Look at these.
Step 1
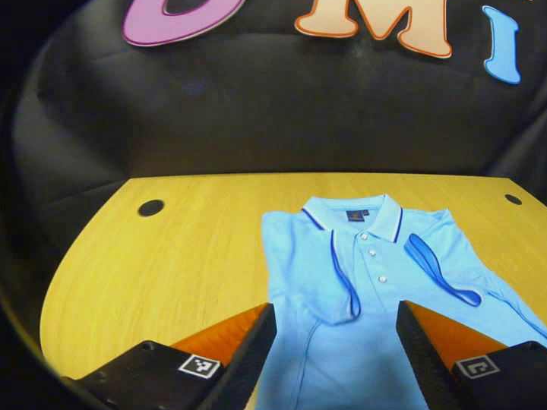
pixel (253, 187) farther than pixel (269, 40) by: 13.8 centimeters
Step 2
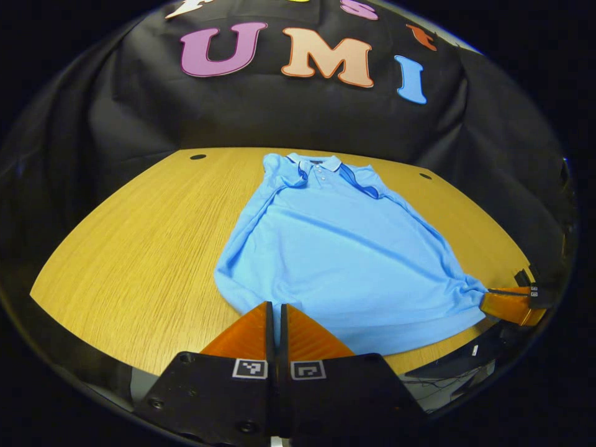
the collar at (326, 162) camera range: 52.8 centimeters
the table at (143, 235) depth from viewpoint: 23.8 centimeters
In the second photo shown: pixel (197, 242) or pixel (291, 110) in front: pixel (197, 242)
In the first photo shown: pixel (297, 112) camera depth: 43.8 centimeters
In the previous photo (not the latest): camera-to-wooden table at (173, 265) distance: 29.3 centimeters
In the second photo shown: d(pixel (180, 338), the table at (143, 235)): 19.3 centimeters
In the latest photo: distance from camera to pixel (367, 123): 62.1 centimeters
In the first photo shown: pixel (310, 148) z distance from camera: 48.4 centimeters
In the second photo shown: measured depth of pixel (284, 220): 30.6 centimeters
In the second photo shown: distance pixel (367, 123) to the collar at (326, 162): 30.8 centimeters
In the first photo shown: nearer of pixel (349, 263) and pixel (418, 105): pixel (349, 263)
